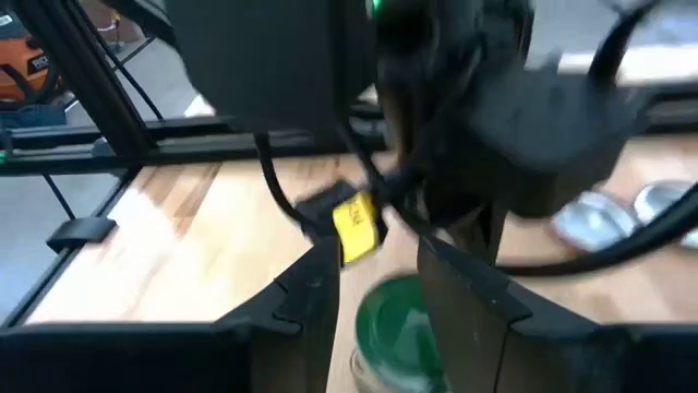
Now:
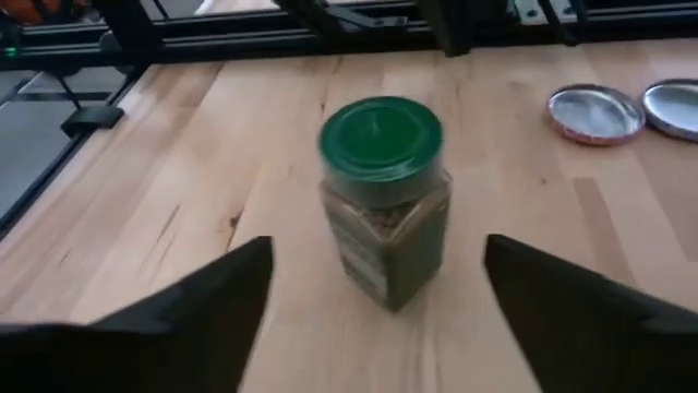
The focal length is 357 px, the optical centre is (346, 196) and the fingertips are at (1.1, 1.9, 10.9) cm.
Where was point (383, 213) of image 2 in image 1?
out of view
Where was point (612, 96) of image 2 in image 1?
[604, 205]
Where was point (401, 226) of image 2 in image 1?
out of view
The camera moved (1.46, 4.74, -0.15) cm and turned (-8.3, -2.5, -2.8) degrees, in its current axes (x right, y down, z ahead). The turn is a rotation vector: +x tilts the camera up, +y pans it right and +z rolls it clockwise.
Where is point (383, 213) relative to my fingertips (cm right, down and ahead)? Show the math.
Match in image 1: out of view, so can't triangulate
Estimated depth: about 12.8 cm
Right of the camera = (x - centre x) * depth / focal length = (383 - 346) * 12.8 / 357 = 1.3 cm
Down from the camera = (y - centre y) * depth / focal length = (213 - 196) * 12.8 / 357 = 0.6 cm
From the fingertips = (right, down, depth) - fingertips = (1.3, 0.6, 12.8) - (1.1, 1.9, 10.9) = (0.2, -1.3, 1.9) cm
Is that point where the fingertips would close? no
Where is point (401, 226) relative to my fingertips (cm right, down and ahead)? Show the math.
Match in image 1: out of view, so can't triangulate
Estimated depth: about 13.2 cm
Right of the camera = (x - centre x) * depth / focal length = (401 - 346) * 13.2 / 357 = 2.0 cm
Down from the camera = (y - centre y) * depth / focal length = (226 - 196) * 13.2 / 357 = 1.1 cm
From the fingertips = (right, down, depth) - fingertips = (2.0, 1.1, 13.2) - (1.1, 1.9, 10.9) = (0.9, -0.8, 2.3) cm
Is that point where the fingertips would close? no
